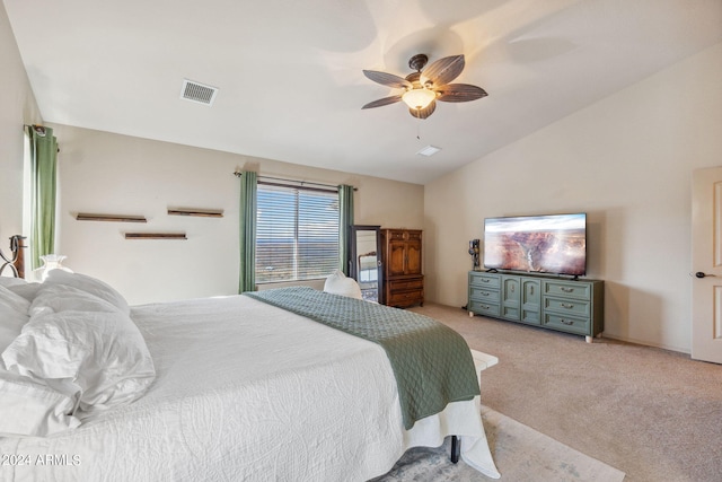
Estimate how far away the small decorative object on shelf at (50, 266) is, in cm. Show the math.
Opposite edges: (34, 280), (70, 269)
Physical span ≈ 31.4 cm
Span in the image = √((70 - 34)² + (280 - 269)²) = 38 px
Focal length ≈ 310 px
Distance = focal length · physical span / span in the image = 310 · 31.4 / 38 = 256.2 cm
